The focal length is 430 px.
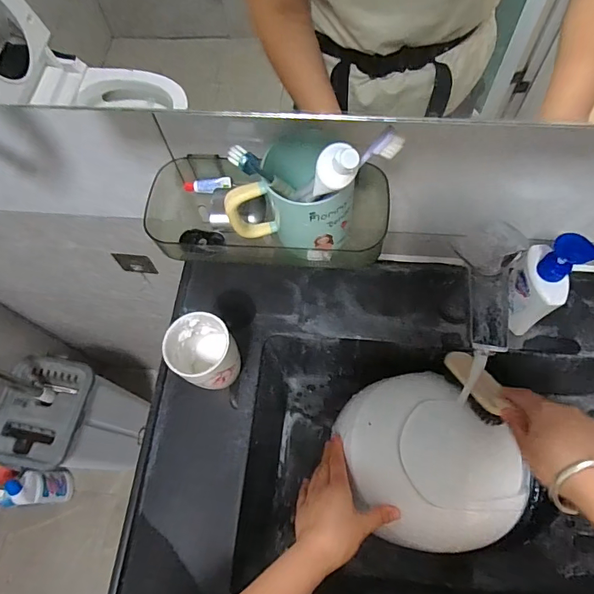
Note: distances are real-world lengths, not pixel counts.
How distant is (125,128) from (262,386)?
13.64 inches

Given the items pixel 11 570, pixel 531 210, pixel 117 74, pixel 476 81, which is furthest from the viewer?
pixel 117 74

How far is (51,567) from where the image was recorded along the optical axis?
51.70 inches

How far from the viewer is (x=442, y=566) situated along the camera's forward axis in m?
0.55

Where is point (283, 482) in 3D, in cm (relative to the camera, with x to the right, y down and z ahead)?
(-2.0, 26.8, 61.7)

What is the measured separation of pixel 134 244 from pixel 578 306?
26.06 inches

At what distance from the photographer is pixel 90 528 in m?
1.35

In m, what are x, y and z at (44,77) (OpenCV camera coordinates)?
(-0.946, -0.821, 1.602)

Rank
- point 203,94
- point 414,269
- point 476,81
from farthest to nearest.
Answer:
point 203,94
point 476,81
point 414,269

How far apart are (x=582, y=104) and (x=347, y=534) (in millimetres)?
524

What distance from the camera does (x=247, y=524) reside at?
20.31 inches

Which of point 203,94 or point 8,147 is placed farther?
point 203,94

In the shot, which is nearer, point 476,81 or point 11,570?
point 476,81

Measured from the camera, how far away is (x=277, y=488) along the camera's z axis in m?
0.61

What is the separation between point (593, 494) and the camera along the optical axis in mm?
335

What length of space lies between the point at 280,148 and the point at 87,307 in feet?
2.45

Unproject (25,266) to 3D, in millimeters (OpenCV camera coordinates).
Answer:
(-500, -56, 788)

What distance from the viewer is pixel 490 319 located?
1.434 ft

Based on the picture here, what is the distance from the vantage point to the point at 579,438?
14.94 inches

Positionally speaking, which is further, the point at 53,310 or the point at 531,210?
the point at 53,310

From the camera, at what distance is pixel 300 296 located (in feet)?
2.00

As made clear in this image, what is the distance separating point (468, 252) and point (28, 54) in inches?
71.84

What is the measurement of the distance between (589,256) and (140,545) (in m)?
0.58
